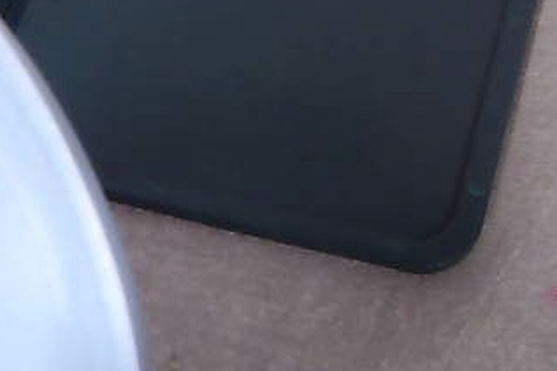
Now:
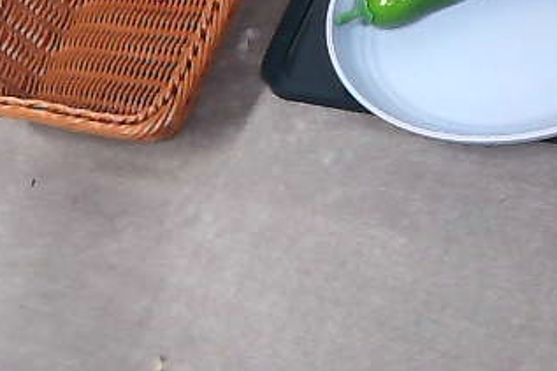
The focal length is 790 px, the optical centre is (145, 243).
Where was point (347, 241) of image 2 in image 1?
hidden
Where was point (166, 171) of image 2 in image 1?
out of view
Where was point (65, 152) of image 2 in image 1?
out of view
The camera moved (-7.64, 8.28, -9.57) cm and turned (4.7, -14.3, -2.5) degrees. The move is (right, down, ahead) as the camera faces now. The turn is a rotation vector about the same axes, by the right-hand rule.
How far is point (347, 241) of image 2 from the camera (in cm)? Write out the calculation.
In image 1: hidden, so can't triangulate
Depth ≈ 44.5 cm
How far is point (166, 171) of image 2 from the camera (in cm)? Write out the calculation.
In image 1: out of view, so can't triangulate
Depth ≈ 52.1 cm
